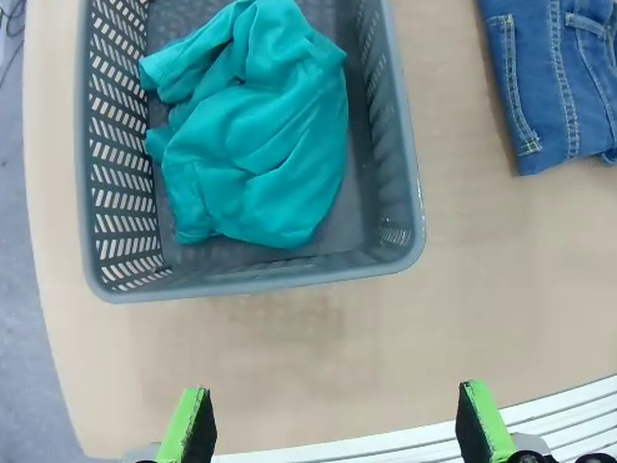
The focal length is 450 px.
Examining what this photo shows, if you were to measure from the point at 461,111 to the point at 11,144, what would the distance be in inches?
59.11

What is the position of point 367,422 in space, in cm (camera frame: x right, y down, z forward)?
(5.5, 17.9, 39.6)

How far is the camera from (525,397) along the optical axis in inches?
15.29

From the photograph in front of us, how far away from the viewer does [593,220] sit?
0.388m

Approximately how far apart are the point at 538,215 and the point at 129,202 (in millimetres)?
366

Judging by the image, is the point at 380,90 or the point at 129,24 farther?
the point at 129,24

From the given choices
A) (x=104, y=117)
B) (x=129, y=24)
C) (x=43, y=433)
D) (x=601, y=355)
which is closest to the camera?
(x=104, y=117)

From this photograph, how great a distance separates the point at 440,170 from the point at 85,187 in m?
0.295

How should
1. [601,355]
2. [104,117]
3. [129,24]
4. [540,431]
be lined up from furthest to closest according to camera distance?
1. [540,431]
2. [601,355]
3. [129,24]
4. [104,117]

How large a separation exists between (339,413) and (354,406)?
1.6cm

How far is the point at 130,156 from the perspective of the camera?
0.358 meters

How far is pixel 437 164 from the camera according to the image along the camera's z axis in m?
0.396

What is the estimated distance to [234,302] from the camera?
402 mm

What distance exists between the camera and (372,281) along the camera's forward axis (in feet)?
1.300

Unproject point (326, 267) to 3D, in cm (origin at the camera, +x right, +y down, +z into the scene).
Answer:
(1.2, 2.4, 30.0)

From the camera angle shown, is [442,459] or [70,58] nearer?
[70,58]

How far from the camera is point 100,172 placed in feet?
1.000

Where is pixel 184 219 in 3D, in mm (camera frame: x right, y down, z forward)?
(-103, -11, 365)

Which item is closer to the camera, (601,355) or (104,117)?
(104,117)

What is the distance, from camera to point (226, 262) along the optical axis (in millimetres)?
395

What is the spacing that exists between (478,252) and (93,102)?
0.347 meters

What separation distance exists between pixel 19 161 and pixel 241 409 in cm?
136.1

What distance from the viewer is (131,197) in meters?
0.354
